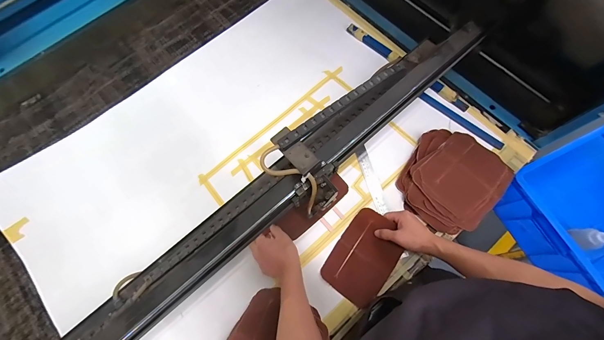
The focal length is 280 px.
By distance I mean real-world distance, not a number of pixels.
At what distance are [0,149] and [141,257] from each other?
46.8 centimetres

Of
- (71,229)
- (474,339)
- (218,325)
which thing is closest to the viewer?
(474,339)

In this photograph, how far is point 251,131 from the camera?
3.093 feet

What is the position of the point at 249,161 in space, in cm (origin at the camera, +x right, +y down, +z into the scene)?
(-13.5, -2.3, 72.0)

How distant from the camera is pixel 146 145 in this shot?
87.4 cm

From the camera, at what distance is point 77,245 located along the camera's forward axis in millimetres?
695

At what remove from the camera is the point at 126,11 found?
855 mm

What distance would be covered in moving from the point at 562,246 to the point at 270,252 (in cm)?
71.3

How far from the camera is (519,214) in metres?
0.77

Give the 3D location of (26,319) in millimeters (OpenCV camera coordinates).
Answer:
(-595, 322, 606)

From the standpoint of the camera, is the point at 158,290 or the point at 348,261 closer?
the point at 158,290

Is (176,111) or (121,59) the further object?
(176,111)

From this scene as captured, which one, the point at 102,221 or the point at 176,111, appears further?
the point at 176,111

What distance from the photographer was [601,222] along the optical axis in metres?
0.95

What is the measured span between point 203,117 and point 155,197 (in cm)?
30.1

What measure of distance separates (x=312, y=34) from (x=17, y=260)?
965mm

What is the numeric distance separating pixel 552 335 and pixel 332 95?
2.097ft

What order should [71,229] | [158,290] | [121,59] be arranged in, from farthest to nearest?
1. [121,59]
2. [71,229]
3. [158,290]

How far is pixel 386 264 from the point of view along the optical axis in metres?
0.61

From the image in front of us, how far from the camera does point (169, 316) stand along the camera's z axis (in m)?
0.60

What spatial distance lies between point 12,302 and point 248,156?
23.93 inches

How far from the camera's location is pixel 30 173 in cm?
70.7

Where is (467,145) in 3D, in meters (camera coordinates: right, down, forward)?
(0.397, -0.059, 0.673)
